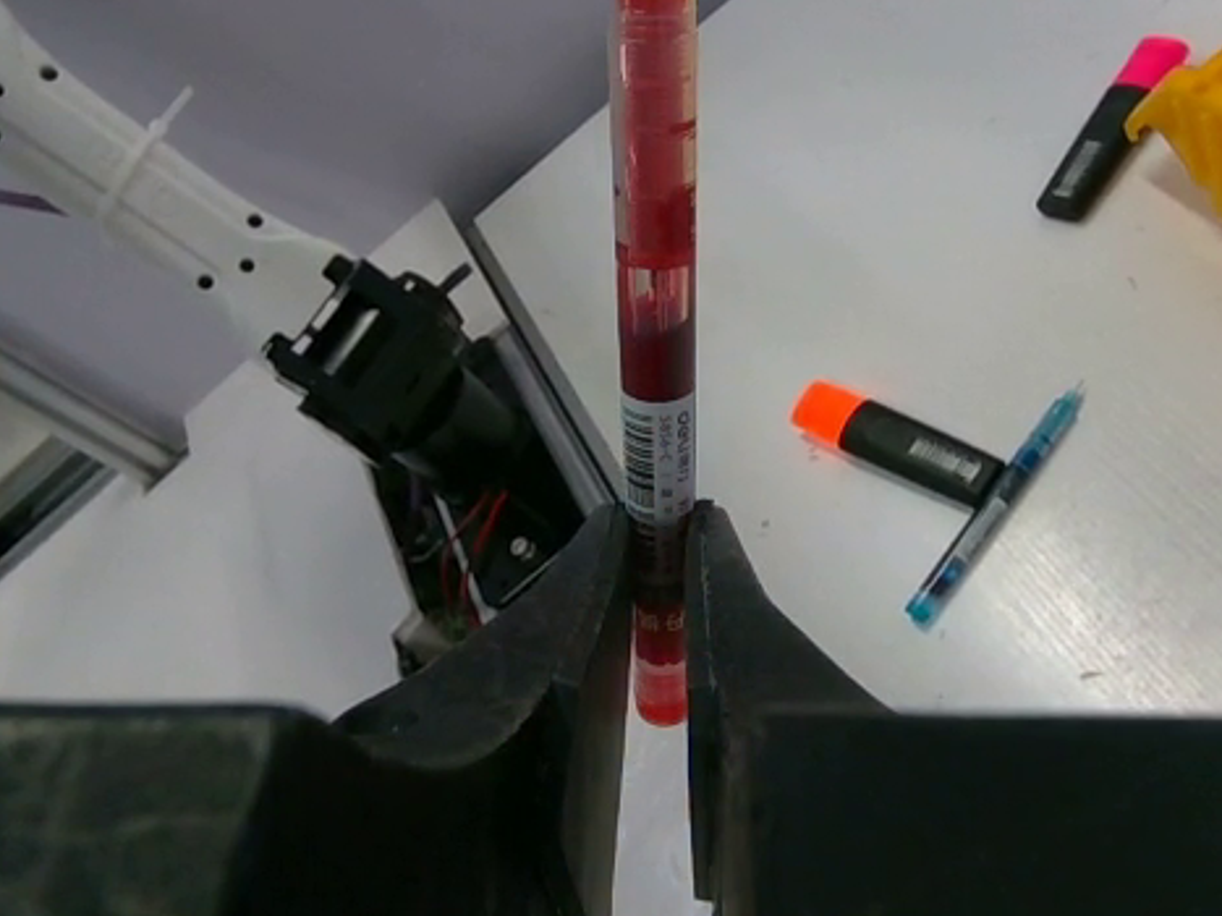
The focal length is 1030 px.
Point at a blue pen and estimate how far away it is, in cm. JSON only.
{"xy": [953, 563], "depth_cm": 40.9}
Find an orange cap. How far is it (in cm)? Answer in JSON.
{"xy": [825, 404], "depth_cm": 47.6}
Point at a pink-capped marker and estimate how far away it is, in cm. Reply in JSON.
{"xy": [1100, 150], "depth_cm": 47.8}
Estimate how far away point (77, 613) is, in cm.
74.3
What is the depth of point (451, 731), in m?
0.071
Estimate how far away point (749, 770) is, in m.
0.034
